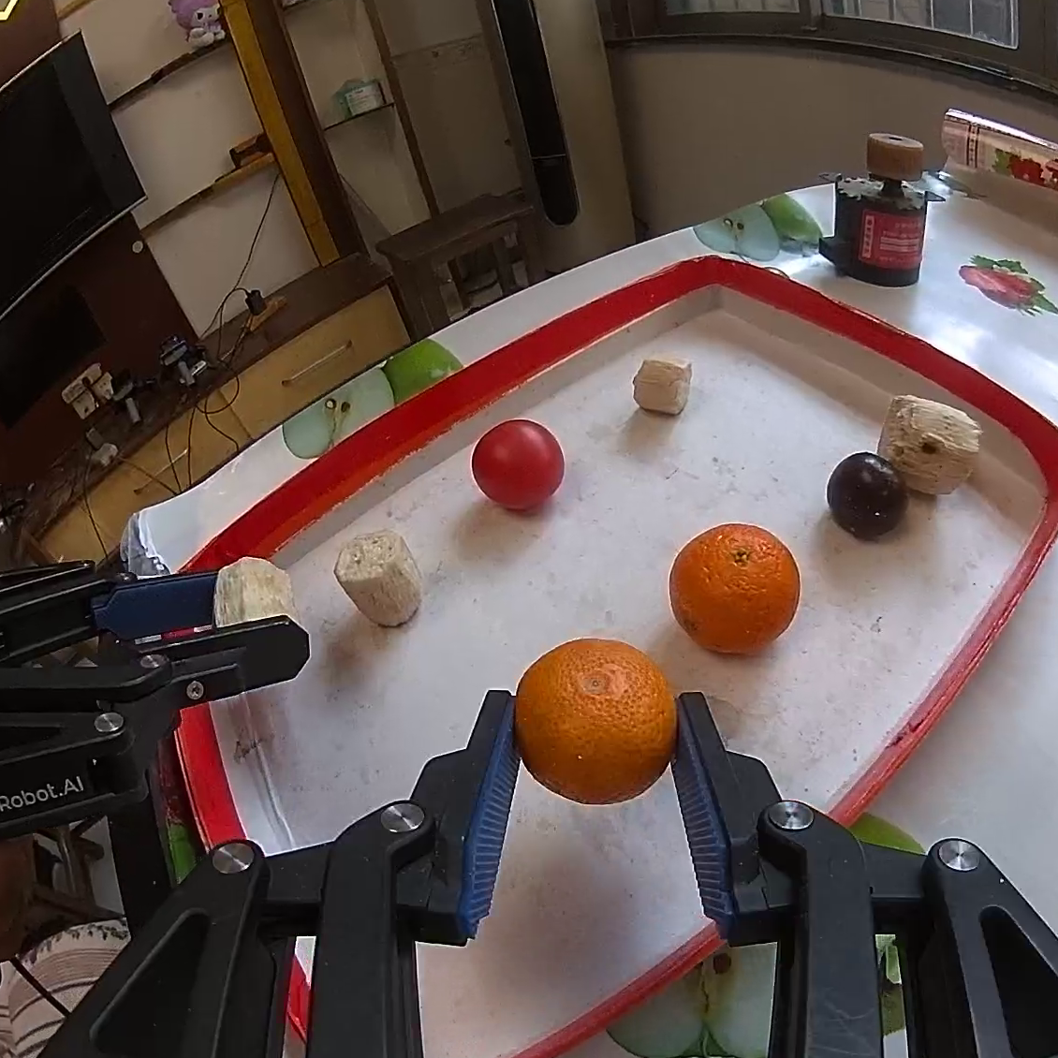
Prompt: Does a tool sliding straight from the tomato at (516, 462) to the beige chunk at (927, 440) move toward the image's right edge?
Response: Yes

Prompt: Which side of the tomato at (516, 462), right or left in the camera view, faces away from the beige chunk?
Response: Left

